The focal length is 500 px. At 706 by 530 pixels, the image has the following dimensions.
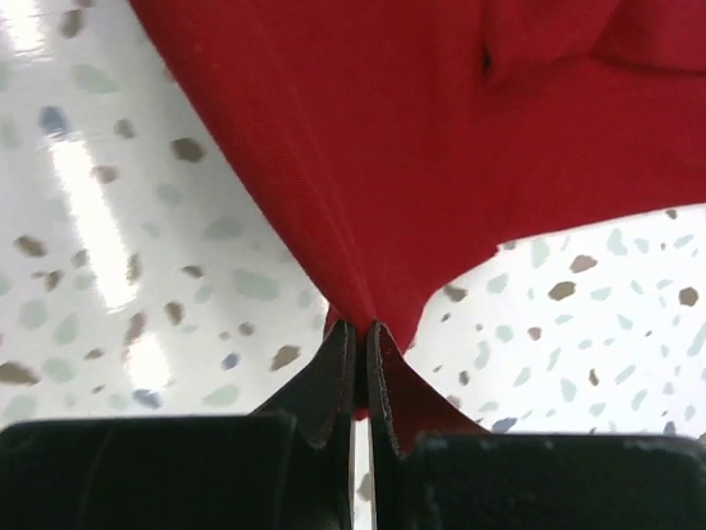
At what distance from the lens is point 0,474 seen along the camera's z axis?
0.03 meters

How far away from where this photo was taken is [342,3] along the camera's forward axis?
260 mm

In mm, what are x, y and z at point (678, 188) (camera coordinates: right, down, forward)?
(224, -53, 337)

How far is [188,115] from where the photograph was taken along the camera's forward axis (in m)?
0.26

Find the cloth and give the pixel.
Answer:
(395,124)

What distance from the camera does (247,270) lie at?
0.921 ft

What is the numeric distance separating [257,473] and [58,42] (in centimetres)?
27.2

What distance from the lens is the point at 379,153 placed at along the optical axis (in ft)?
0.93

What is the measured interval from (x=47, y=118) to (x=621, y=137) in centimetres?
32.9

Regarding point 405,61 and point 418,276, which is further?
point 418,276

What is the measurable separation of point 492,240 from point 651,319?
15.3 cm

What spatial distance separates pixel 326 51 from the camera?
0.26m

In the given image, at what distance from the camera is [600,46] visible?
30.2 cm

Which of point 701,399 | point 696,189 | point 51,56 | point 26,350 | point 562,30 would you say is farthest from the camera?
point 701,399

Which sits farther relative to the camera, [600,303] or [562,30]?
[600,303]

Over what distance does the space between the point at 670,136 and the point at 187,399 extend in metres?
0.35

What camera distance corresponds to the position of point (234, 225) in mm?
275

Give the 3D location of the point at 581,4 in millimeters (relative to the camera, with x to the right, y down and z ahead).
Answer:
(130, -148, 281)
